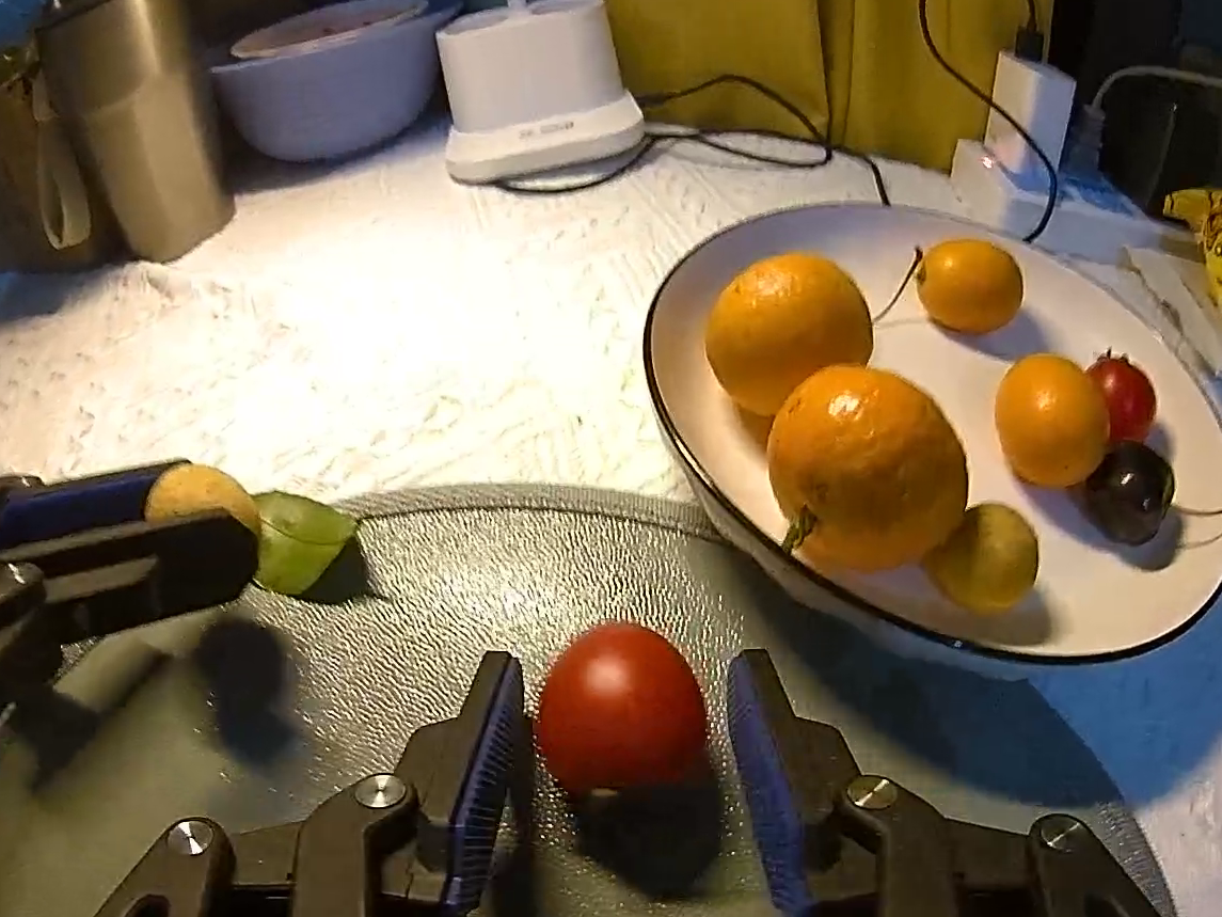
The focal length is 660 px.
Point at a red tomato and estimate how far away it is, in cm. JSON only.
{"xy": [620, 708], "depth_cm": 10.3}
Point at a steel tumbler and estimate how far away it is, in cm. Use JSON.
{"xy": [138, 119], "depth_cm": 20.2}
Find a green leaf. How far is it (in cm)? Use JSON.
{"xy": [300, 537], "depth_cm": 14.7}
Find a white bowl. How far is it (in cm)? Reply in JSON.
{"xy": [324, 92], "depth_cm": 26.6}
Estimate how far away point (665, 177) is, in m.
0.287
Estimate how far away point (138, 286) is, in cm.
24.7
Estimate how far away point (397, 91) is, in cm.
29.3
